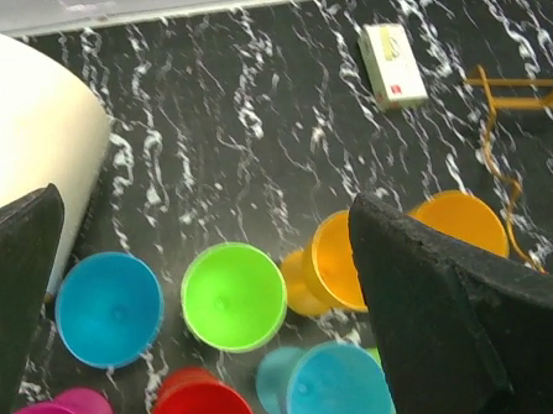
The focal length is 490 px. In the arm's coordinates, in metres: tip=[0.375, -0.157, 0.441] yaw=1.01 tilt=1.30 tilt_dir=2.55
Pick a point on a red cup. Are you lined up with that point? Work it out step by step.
Red cup: at (194, 402)
Where the gripper would land, going straight down: (169, 313)
Error right in the picture ≈ 0.022 m
Error up in the picture ≈ -0.080 m
Picture right, in the arm's axes = (cos(yaw), sin(yaw)) = (cos(1.01), sin(1.01)) = (0.532, 0.847)
Picture up, in the arm's axes = (-sin(yaw), cos(yaw)) = (-0.847, 0.532)
Move = error right × picture right + error up × picture up = 0.022 × (0.532, 0.847) + (-0.080) × (-0.847, 0.532) = (0.079, -0.024) m
Target = tip + move = (0.375, -0.157) + (0.079, -0.024) = (0.454, -0.181) m
Distance to move = √(0.079² + (-0.024)²) = 0.083 m
Lined up (within 0.02 m)? 0.083 ≥ 0.02, so no
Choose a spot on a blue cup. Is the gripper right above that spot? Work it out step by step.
Blue cup: at (109, 303)
Where the gripper would land, going straight down: (169, 313)
Error right in the picture ≈ -0.059 m
Error up in the picture ≈ 0.002 m
Picture right, in the arm's axes = (cos(yaw), sin(yaw)) = (cos(1.01), sin(1.01)) = (0.532, 0.847)
Picture up, in the arm's axes = (-sin(yaw), cos(yaw)) = (-0.847, 0.532)
Move = error right × picture right + error up × picture up = -0.059 × (0.532, 0.847) + 0.002 × (-0.847, 0.532) = (-0.033, -0.049) m
Target = tip + move = (0.375, -0.157) + (-0.033, -0.049) = (0.342, -0.206) m
Distance to move = √((-0.033)² + (-0.049)²) = 0.059 m
Lined up (within 0.02 m)? 0.059 ≥ 0.02, so no
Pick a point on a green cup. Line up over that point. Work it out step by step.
Green cup: at (233, 284)
Where the gripper would land, going straight down: (169, 313)
Error right in the picture ≈ 0.056 m
Error up in the picture ≈ 0.018 m
Picture right, in the arm's axes = (cos(yaw), sin(yaw)) = (cos(1.01), sin(1.01)) = (0.532, 0.847)
Picture up, in the arm's axes = (-sin(yaw), cos(yaw)) = (-0.847, 0.532)
Move = error right × picture right + error up × picture up = 0.056 × (0.532, 0.847) + 0.018 × (-0.847, 0.532) = (0.015, 0.057) m
Target = tip + move = (0.375, -0.157) + (0.015, 0.057) = (0.390, -0.100) m
Distance to move = √(0.015² + 0.057²) = 0.059 m
Lined up before moving (within 0.02 m)? 0.059 ≥ 0.02, so no
